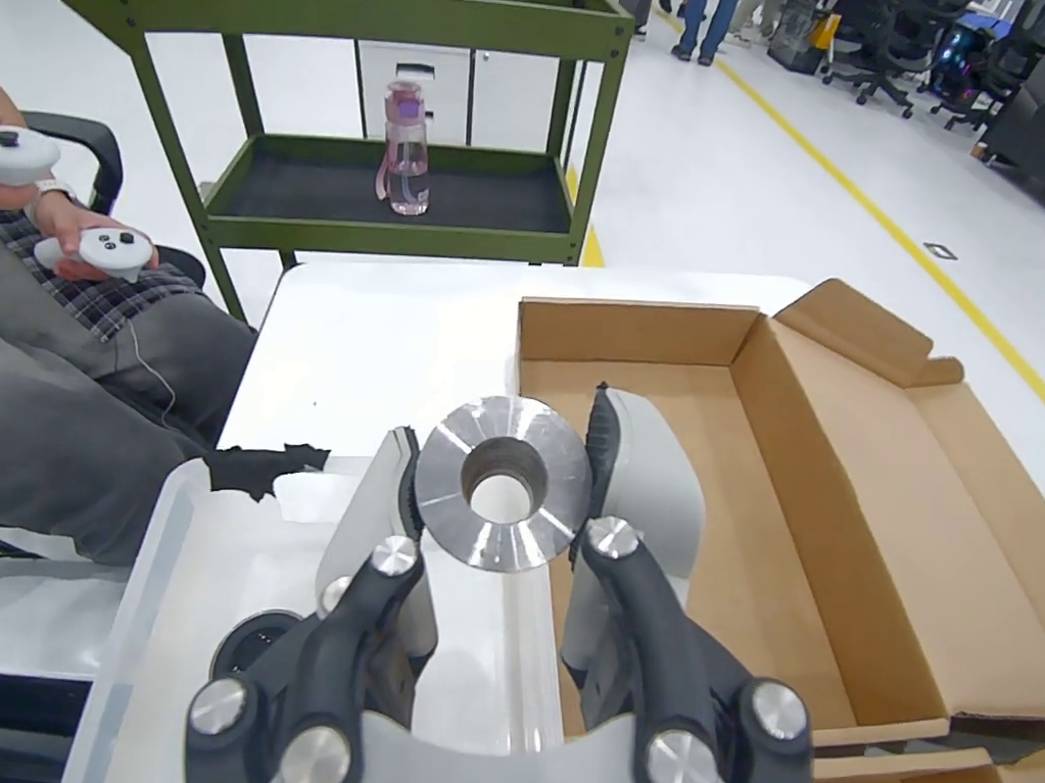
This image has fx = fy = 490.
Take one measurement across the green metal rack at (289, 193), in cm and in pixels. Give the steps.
Real size ≈ 66.2 cm
Edge pixels: (161, 139), (623, 66)
Size in the image = √((623 - 161)² + (139 - 66)²) = 468 px
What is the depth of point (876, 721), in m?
0.27
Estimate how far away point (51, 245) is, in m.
0.47
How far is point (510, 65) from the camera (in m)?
1.60
